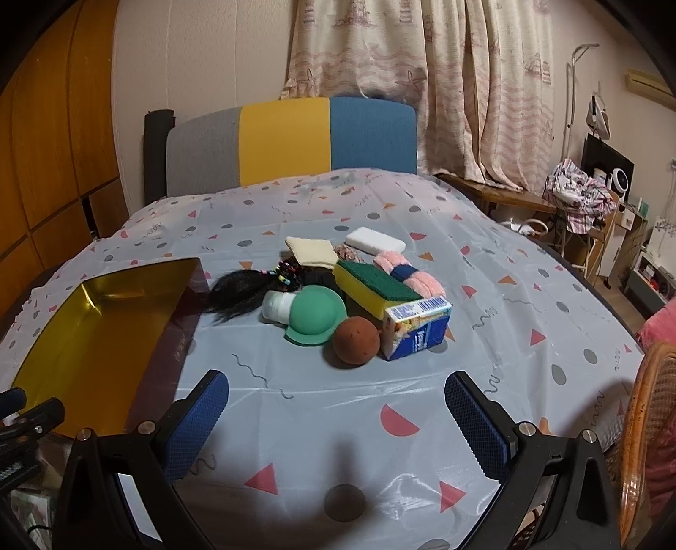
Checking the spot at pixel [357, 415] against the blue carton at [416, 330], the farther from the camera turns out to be the blue carton at [416, 330].
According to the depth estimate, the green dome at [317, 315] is 28 centimeters from the camera.
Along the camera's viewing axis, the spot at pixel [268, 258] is 43 centimeters out.
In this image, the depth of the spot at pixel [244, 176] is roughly 95 centimeters.
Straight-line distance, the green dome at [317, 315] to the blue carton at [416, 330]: 11 centimeters.
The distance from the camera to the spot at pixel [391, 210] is 58 centimeters.
